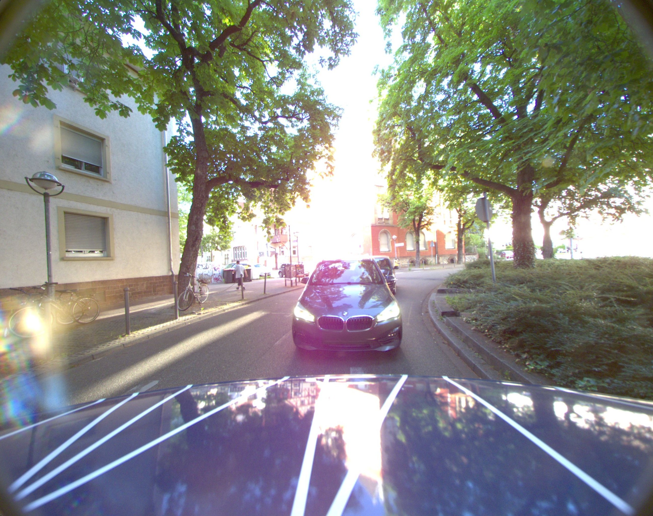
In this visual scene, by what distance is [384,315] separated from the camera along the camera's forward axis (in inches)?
136

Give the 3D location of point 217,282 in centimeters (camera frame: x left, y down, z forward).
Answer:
(853, 167, 1774)

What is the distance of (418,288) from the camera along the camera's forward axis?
11.7 m

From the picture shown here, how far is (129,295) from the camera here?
9347 millimetres

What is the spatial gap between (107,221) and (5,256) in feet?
9.12

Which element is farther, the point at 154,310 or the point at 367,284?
the point at 154,310

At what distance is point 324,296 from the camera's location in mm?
4015

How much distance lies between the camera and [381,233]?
27401mm

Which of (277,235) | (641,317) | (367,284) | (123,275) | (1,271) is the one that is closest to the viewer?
(641,317)

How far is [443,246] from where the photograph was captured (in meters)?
31.4

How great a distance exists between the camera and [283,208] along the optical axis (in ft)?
33.4

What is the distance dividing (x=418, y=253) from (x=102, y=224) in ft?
84.4

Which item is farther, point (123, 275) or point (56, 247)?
point (123, 275)

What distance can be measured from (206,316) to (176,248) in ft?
19.9

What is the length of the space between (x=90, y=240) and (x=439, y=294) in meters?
13.0

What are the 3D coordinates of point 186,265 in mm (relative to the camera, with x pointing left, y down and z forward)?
(4878, 159, 7908)

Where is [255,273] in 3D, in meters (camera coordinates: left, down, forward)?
(6.50, 1.20, 20.48)

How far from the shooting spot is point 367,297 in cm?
391

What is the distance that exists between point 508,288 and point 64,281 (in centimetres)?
1285

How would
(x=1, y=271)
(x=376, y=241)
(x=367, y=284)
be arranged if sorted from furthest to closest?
(x=376, y=241) → (x=1, y=271) → (x=367, y=284)

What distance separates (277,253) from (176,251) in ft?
107

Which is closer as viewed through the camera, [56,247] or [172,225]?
[56,247]

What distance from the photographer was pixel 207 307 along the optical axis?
8.44 metres
